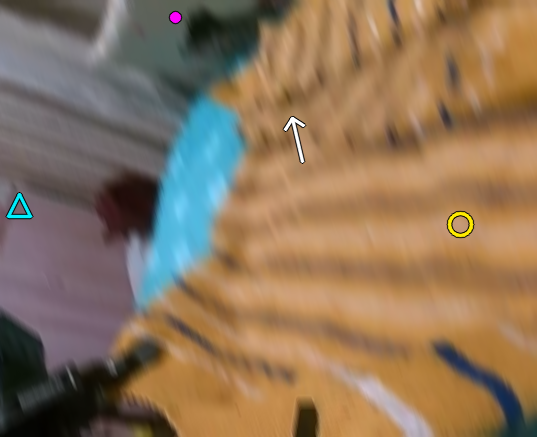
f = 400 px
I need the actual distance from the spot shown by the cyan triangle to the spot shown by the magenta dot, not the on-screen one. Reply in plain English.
distance from the spot shown by the cyan triangle to the spot shown by the magenta dot is roughly 64.6 inches
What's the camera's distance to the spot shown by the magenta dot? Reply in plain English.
The distance from the camera to the spot shown by the magenta dot is 20.7 inches.
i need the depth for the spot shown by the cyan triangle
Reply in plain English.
Looking through the camera, the spot shown by the cyan triangle is about 68.5 inches away.
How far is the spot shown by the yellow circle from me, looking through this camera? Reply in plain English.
Looking through the camera, the spot shown by the yellow circle is about 7.1 inches away.
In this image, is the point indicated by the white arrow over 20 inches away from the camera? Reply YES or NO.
NO
